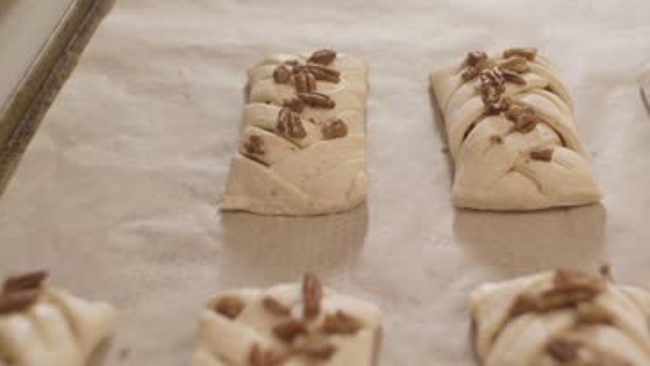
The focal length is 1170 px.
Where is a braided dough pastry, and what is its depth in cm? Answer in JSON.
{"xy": [511, 134], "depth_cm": 62.1}
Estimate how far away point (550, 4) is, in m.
0.761
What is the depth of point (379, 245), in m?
0.605
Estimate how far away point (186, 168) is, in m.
0.647
